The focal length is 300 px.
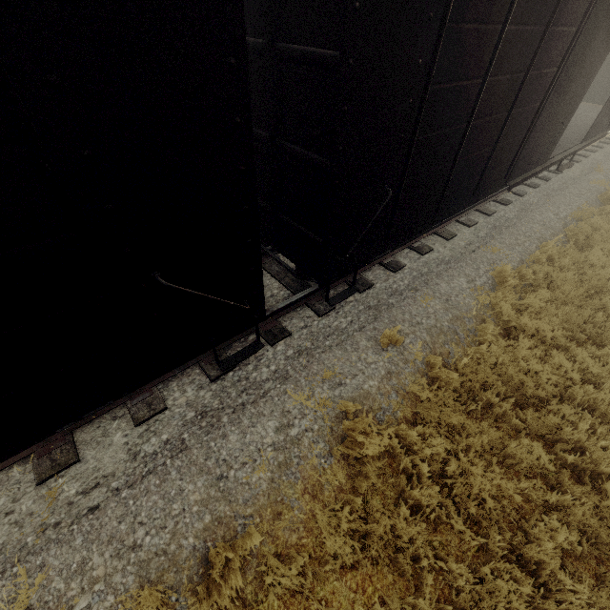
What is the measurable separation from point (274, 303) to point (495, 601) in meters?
4.64

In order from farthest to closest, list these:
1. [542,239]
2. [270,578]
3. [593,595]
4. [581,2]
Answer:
[542,239], [581,2], [593,595], [270,578]

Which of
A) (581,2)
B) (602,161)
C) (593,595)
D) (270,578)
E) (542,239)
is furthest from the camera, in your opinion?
(602,161)

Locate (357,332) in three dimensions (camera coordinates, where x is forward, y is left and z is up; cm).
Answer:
(534, -93, -48)

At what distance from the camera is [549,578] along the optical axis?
11.1 ft

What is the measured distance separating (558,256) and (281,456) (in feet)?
25.8

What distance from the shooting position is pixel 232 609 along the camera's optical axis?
3002 mm

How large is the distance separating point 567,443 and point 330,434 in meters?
3.54

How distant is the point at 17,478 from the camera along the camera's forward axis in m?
3.38

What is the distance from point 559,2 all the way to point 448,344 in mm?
4987

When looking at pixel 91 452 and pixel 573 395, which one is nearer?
pixel 91 452

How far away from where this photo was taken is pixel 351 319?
5406mm

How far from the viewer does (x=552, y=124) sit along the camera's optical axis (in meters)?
6.57

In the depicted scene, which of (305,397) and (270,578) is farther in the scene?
(305,397)

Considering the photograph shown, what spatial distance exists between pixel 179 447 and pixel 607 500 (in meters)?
5.09

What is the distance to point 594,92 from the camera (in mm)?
13820

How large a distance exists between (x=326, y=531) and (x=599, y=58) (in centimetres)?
987

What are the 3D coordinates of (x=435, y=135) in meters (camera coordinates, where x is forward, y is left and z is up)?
(3.95, -1.68, 2.19)

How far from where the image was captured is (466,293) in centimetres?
622

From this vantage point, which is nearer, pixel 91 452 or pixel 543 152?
pixel 91 452

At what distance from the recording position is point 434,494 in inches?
146

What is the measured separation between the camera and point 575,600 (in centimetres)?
312

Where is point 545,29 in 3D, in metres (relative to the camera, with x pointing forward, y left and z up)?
(4.23, -3.34, 3.83)
